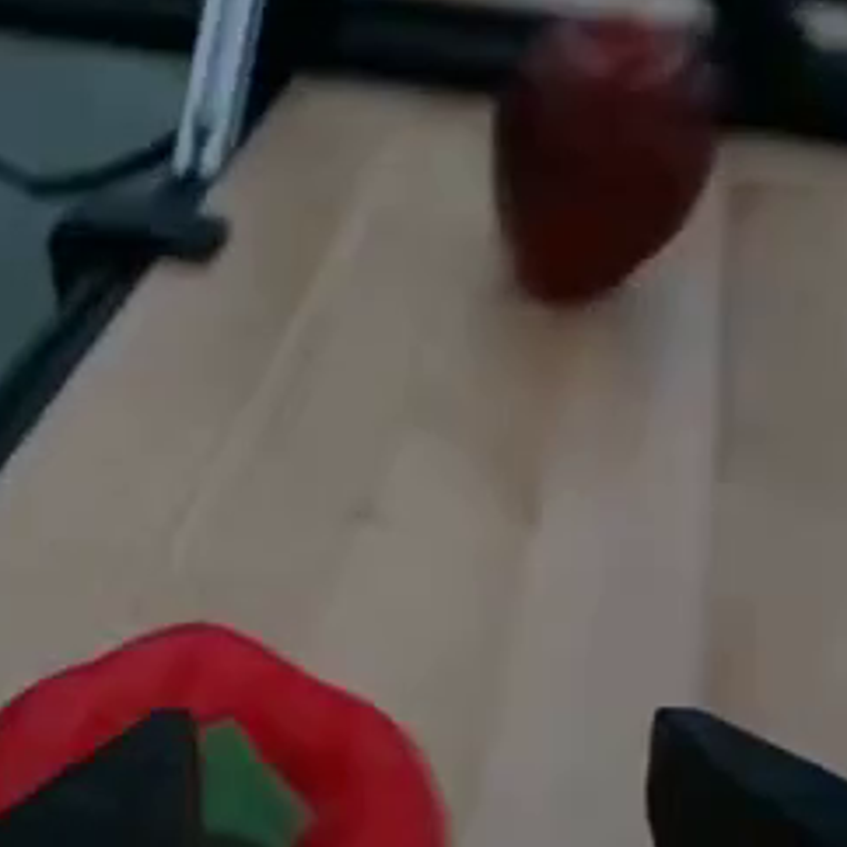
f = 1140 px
the maroon apple at (603, 134) physical width = 6.7 cm
the maroon apple at (603, 134) camera range = 34.1 cm
